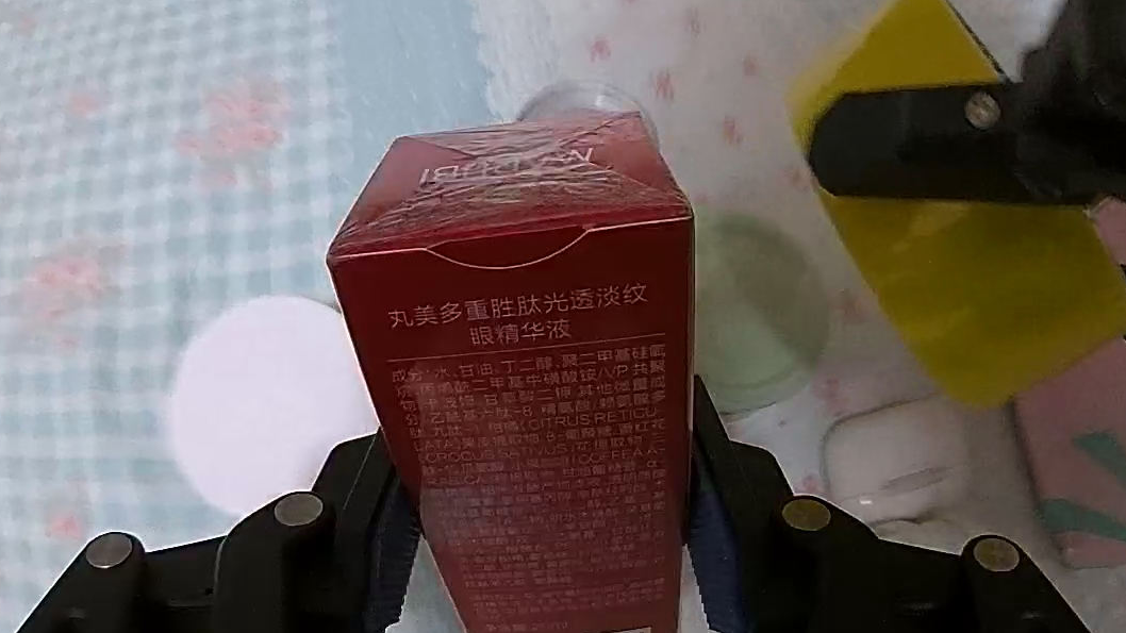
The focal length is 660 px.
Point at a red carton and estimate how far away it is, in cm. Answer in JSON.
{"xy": [524, 340], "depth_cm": 7.4}
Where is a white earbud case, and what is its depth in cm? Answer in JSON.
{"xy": [896, 457], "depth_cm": 21.0}
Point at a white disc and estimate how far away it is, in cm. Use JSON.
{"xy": [247, 404], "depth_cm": 16.8}
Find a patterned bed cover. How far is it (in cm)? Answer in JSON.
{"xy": [23, 213], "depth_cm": 23.3}
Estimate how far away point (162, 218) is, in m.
0.240
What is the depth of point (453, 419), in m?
0.078
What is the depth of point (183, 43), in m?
0.281
